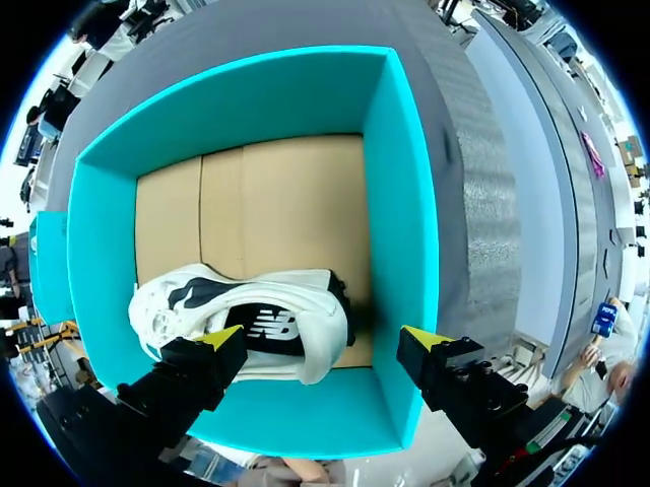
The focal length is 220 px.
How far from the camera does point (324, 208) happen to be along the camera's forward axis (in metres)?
0.231

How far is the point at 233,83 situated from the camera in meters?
0.118

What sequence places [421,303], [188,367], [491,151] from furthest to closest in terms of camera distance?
[491,151] > [421,303] > [188,367]

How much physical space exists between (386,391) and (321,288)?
0.389ft

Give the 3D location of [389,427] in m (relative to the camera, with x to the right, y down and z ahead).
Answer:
(0.055, 0.148, 0.125)

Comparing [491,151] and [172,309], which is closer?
[172,309]

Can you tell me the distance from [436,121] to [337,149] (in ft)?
0.500

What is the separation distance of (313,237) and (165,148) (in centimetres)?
21.9

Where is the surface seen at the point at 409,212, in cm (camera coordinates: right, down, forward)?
(4.9, -2.1, 11.5)

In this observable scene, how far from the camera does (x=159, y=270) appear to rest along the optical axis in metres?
0.242

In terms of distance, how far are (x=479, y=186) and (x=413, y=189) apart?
22.1 centimetres

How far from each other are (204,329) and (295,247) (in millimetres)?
129

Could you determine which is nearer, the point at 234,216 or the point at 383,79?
the point at 383,79

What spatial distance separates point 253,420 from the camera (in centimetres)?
14.2

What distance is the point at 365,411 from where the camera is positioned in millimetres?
153

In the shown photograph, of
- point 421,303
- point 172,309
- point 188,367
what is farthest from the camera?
point 172,309

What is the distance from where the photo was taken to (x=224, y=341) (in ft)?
0.279

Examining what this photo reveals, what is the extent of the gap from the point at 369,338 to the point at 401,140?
0.684 ft

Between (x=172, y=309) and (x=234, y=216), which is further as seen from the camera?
(x=234, y=216)

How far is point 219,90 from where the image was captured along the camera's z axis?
4.81 inches

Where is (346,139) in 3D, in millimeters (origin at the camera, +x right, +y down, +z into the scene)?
(27, -128, 229)

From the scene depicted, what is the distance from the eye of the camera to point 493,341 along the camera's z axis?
23.8 cm

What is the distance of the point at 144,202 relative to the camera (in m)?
0.242
